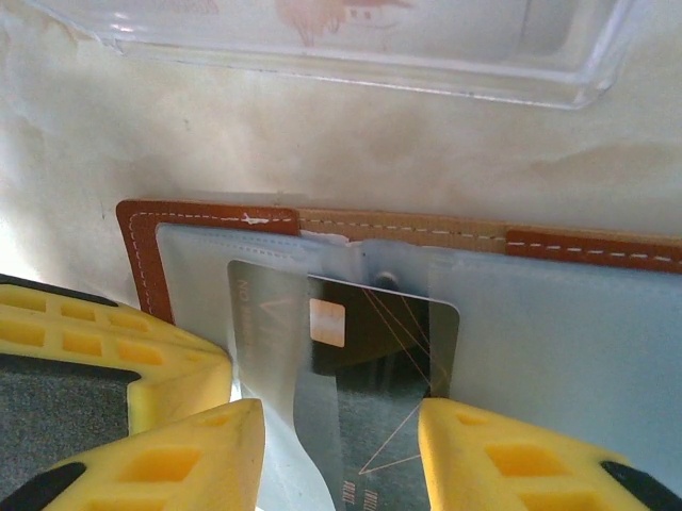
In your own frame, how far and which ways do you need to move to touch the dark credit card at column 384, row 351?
right 0.9 cm / up 1.2 cm / forward 0.8 cm
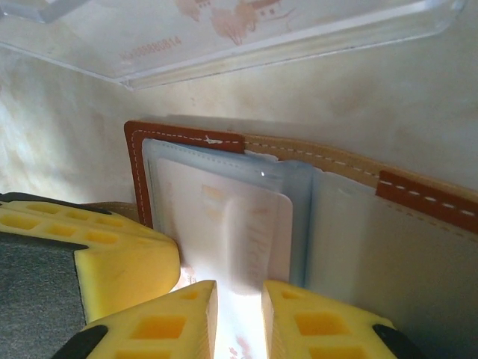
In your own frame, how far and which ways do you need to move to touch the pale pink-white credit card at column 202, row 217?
left 1.4 cm / up 1.3 cm / forward 2.4 cm
